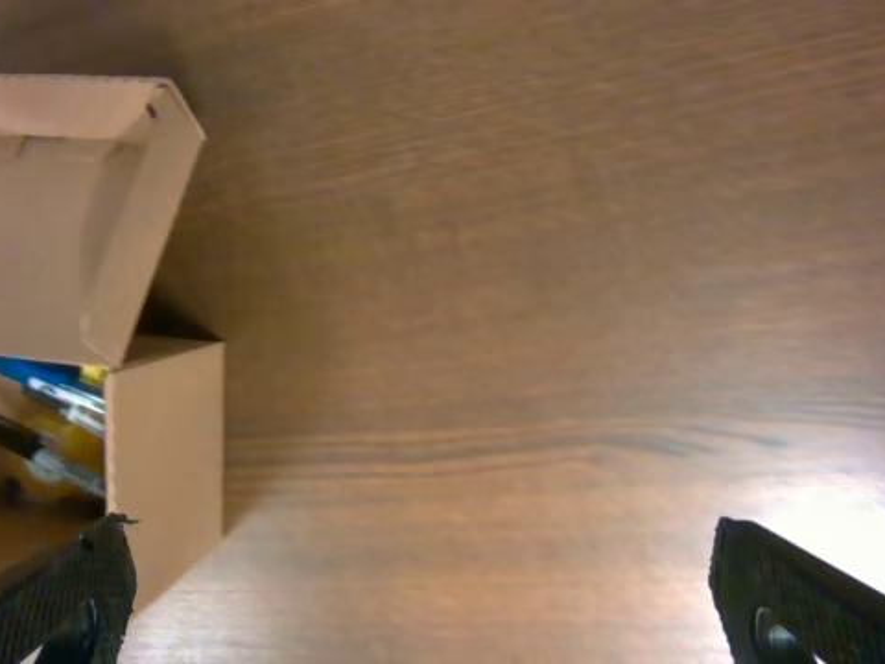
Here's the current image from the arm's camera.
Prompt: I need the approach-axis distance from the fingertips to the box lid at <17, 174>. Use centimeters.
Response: 26.4 cm from the fingertips.

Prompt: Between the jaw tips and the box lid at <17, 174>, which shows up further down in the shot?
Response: The jaw tips are further down in the shot.

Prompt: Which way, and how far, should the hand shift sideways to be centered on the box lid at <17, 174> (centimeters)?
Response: About 23.2 cm left.

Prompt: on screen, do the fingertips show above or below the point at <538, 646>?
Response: In the frame, the fingertips are above the point at <538, 646>.

